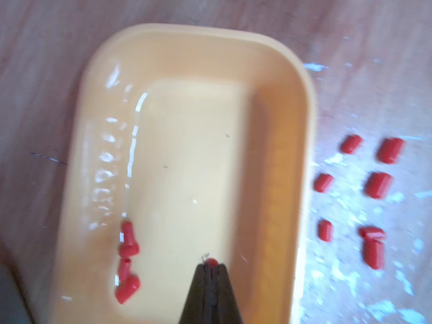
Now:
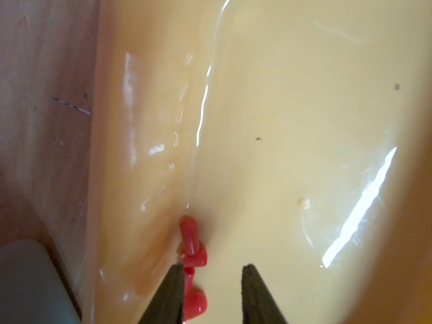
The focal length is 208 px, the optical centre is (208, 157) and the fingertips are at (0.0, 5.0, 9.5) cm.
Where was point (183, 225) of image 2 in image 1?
[124, 227]
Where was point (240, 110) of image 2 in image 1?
[155, 152]
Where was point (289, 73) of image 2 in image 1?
[178, 132]
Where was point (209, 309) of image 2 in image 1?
[142, 286]
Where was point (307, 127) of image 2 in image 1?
[189, 158]
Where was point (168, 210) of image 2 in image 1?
[112, 218]
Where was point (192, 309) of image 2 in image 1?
[129, 288]
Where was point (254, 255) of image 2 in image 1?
[171, 239]
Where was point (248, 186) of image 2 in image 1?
[163, 196]
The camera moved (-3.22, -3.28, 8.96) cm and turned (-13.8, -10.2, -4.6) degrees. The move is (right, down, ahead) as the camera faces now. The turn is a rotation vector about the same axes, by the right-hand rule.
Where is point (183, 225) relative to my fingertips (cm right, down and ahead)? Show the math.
In image 1: (124, 227)
Lens distortion: small
Without the rotation = (124, 227) rotated by (13.8, 10.2, 4.6) degrees = (165, 167)
Parallax in y = 167 − 225 = -58 px
Pixels from centre = 167 − 157 = 10 px
Depth = (focal length × move down − pixels from centre × move ahead) ÷ parallax = (208 × (-3.28) − 10 × 8.96) ÷ (-58) = (-682.24 − 89.6) ÷ (-58) = -771.84 ÷ (-58) = 13.3 cm
Right of the camera ≈ -1.6 cm
Down from the camera ≈ 4.1 cm
Offset = (right, down, depth) − fingertips = (-1.6, 4.1, 13.3) − (0.0, 5.0, 9.5) = (-1.6, -0.9, 3.8) cm
Is that point where the fingertips would close? no
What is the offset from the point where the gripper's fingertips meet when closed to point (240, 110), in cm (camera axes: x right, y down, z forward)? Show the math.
In image 1: (155, 152)
Lens distortion: small
Without the rotation = (155, 152) rotated by (13.8, 10.2, 4.6) degrees = (195, 99)
Parallax in x = 195 − 240 = -45 px
Pixels from centre = 195 − 208 = -13 px
Depth = (focal length × move right − pixels from centre × move ahead) ÷ parallax = (208 × (-3.22) − (-13) × 8.96) ÷ (-45) = (-669.76 − (-116.48)) ÷ (-45) = -553.28 ÷ (-45) = 12.3 cm
Right of the camera ≈ 1.9 cm
Down from the camera ≈ -2.6 cm
Offset = (right, down, depth) − fingertips = (1.9, -2.6, 12.3) − (0.0, 5.0, 9.5) = (1.9, -7.6, 2.8) cm
Is that point where the fingertips would close? no
